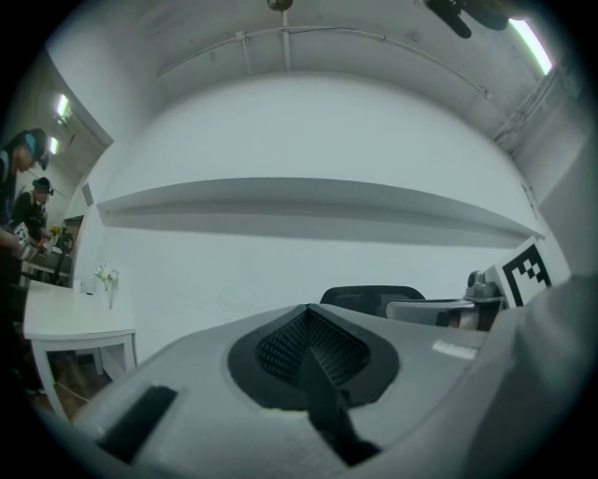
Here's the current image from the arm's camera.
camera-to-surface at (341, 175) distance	457 mm
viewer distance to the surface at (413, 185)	437 mm
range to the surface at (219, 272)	533 mm
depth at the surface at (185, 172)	498 mm
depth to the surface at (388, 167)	458 mm
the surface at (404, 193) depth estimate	470 mm
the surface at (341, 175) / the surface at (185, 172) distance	668 mm
